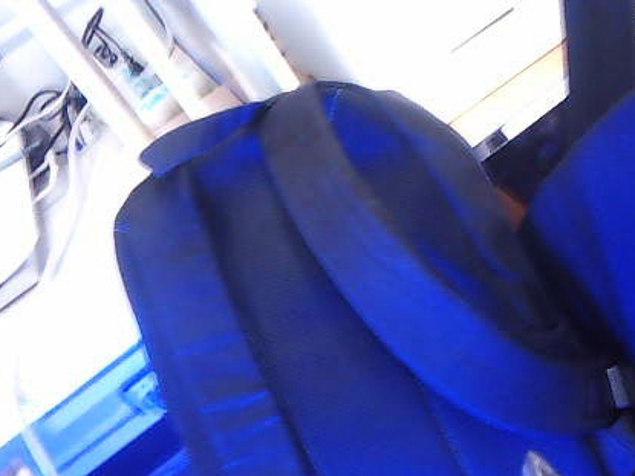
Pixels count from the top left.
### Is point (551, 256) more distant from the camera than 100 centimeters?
No

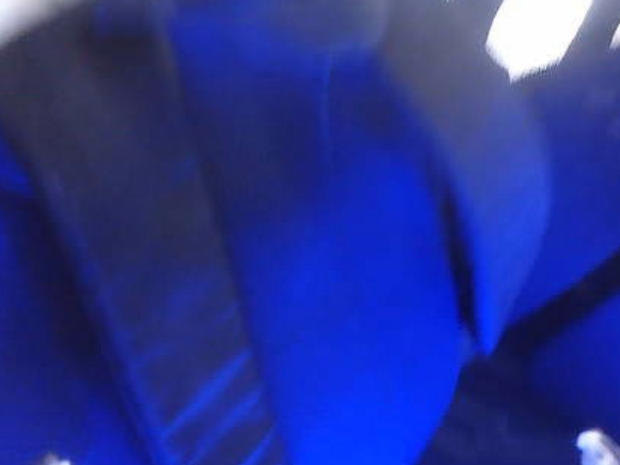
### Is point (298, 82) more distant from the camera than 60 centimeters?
No

